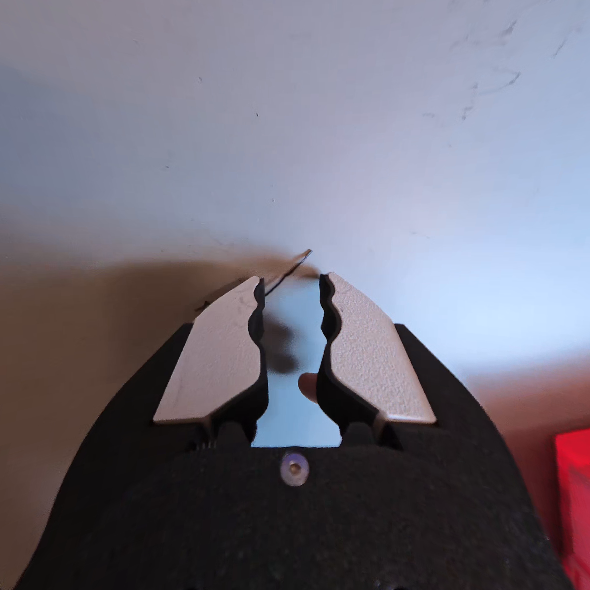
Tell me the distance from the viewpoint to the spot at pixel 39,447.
16.5 centimetres

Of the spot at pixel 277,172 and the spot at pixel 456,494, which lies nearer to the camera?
The spot at pixel 456,494

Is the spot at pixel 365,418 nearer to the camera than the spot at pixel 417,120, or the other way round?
The spot at pixel 365,418

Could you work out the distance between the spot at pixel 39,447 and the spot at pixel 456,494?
24.2 centimetres

